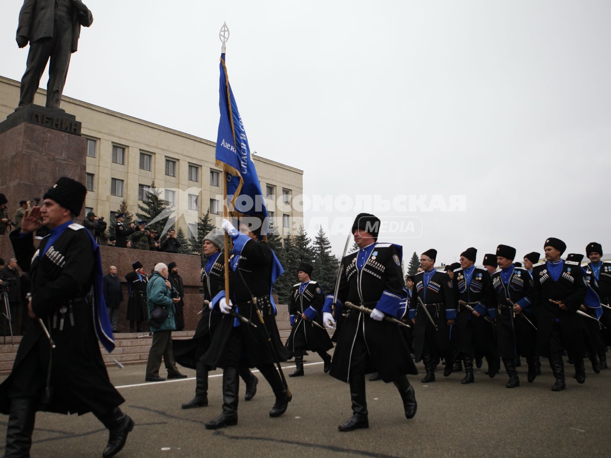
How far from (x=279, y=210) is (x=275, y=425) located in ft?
191

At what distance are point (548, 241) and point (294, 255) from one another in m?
39.5

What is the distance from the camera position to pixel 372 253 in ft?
18.7

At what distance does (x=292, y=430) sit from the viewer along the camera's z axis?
512 cm

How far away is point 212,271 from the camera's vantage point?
6.06m

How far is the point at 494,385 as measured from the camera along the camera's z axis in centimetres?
834

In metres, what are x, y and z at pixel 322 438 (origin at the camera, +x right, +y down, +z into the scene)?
(0.14, 1.81, 4.77)

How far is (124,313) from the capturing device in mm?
13951

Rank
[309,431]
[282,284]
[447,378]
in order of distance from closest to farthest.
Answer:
[309,431] → [447,378] → [282,284]

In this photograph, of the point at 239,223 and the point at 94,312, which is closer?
the point at 94,312

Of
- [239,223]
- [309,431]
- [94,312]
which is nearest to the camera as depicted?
[94,312]

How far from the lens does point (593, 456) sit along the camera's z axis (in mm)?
4099

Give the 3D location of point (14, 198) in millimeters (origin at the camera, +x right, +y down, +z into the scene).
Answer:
(-6744, -698, 12598)

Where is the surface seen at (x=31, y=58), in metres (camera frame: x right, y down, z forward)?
(-6.95, -4.32, 13.72)

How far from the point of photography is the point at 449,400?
686 centimetres

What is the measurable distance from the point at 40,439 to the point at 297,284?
6593 mm

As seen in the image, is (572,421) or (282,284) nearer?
(572,421)

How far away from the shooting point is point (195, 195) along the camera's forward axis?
55.3m

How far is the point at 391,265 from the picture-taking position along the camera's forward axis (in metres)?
5.55

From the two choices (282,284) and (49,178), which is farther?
(282,284)

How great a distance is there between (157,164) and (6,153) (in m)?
39.7

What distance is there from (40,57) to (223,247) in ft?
34.8

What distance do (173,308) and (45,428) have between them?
3421 millimetres
